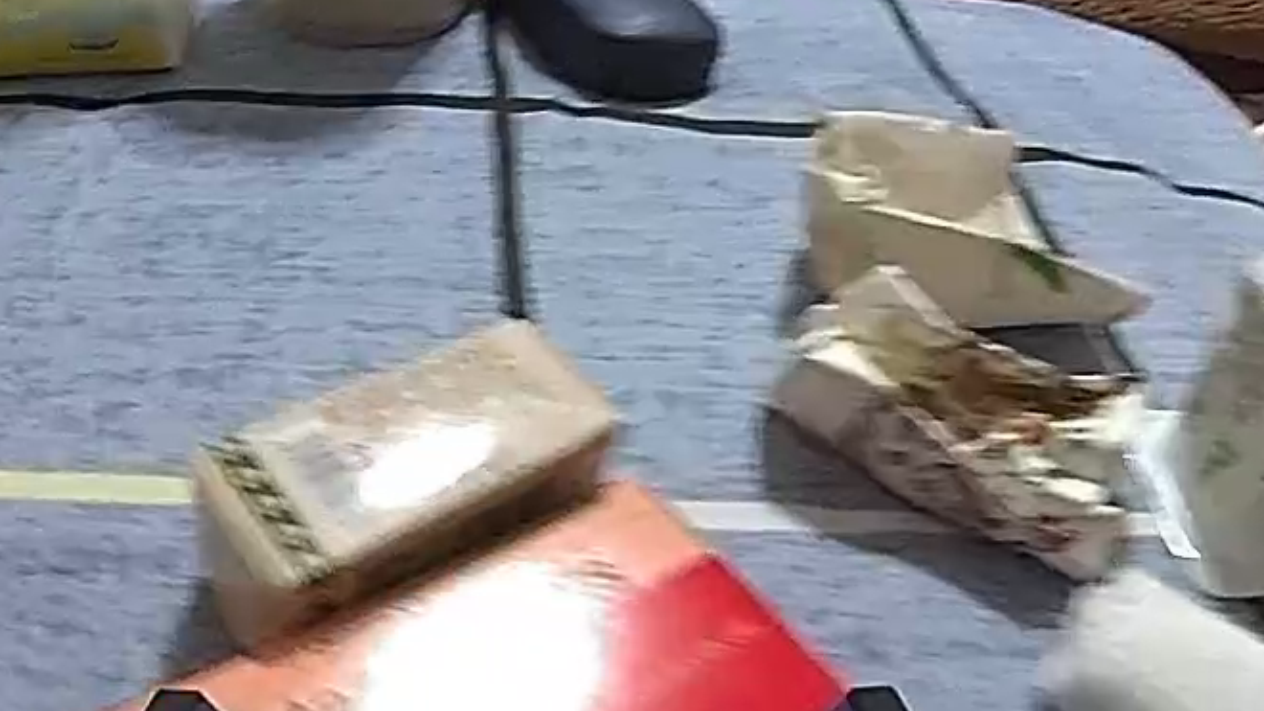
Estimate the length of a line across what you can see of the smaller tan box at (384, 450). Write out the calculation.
True span ≈ 3.6 cm
Edge pixels: (350, 377), (438, 563)
Span in the image = √((438 - 350)² + (563 - 377)²) = 206 px
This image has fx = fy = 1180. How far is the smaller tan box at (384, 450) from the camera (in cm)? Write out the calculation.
Distance = focal length × true span / span in the image = 1180 × 3.6 / 206 = 20.6 cm
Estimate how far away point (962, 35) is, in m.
0.43
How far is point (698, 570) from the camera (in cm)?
20.1
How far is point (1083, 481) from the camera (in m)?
0.22
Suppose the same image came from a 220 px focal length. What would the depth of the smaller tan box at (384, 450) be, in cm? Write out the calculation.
Distance = focal length × true span / span in the image = 220 × 3.6 / 206 = 3.8 cm
